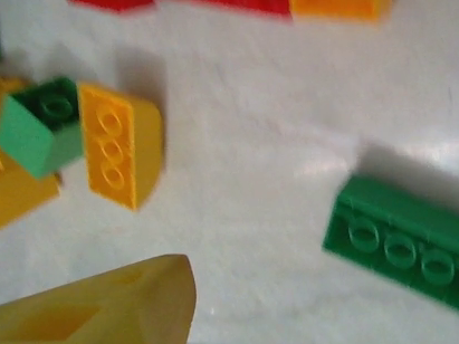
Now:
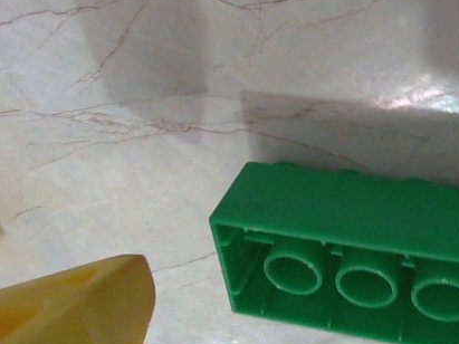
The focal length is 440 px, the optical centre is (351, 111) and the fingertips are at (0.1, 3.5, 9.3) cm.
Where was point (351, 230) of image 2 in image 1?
[402, 214]
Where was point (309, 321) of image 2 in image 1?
[363, 261]
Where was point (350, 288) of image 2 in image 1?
[391, 254]
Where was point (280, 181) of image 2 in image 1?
[372, 186]
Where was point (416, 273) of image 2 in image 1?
[427, 252]
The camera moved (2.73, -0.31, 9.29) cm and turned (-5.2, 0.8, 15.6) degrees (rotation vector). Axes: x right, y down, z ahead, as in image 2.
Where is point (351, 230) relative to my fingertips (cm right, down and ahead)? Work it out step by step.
Match in image 1: (402, 214)
Lens distortion: small
Corrected for the turn = (402, 214) rotated by (5.2, -0.8, -15.6) degrees = (415, 157)
Shift in y = 157 − 230 = -73 px
Pixels from centre = 157 − 111 = 46 px
Depth = (focal length × move down − pixels from centre × move ahead) ÷ shift = (440 × (-0.31) − 46 × 9.29) ÷ (-73) = (-136.4 − 427.34) ÷ (-73) = -563.74 ÷ (-73) = 7.7 cm
Right of the camera = (x − centre x) × depth ÷ focal length = (351 − 351) × 7.7 ÷ 440 = 0.0 cm
Down from the camera = (y − centre y) × depth ÷ focal length = (230 − 111) × 7.7 ÷ 440 = 2.1 cm
From the fingertips = (right, down, depth) − fingertips = (0.0, 2.1, 7.7) − (0.1, 3.5, 9.3) = (-0.1, -1.4, -1.6) cm
Between the fingers? no
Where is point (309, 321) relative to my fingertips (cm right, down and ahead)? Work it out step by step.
Match in image 1: (363, 261)
Lens distortion: small
Corrected for the turn = (363, 261) rotated by (5.2, -0.8, -15.6) degrees = (390, 210)
Shift in y = 210 − 321 = -111 px
Pixels from centre = 210 − 111 = 99 px
Depth = (focal length × move down − pixels from centre × move ahead) ÷ shift = (440 × (-0.31) − 99 × 9.29) ÷ (-111) = (-136.4 − 919.71) ÷ (-111) = -1056.11 ÷ (-111) = 9.5 cm
Right of the camera = (x − centre x) × depth ÷ focal length = (309 − 351) × 9.5 ÷ 440 = -0.9 cm
Down from the camera = (y − centre y) × depth ÷ focal length = (321 − 111) × 9.5 ÷ 440 = 4.5 cm
From the fingertips = (right, down, depth) − fingertips = (-0.9, 4.5, 9.5) − (0.1, 3.5, 9.3) = (-1.0, 1.0, 0.2) cm
Between the fingers? maybe
